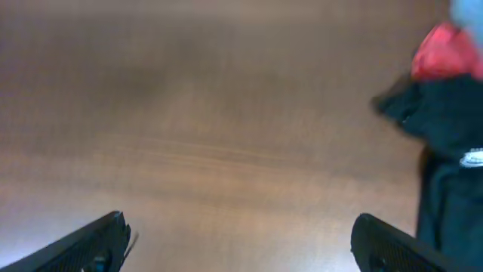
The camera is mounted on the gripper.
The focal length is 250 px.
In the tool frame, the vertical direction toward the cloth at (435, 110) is down.
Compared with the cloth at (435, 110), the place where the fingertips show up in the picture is lower.
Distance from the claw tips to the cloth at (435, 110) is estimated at 38 cm.
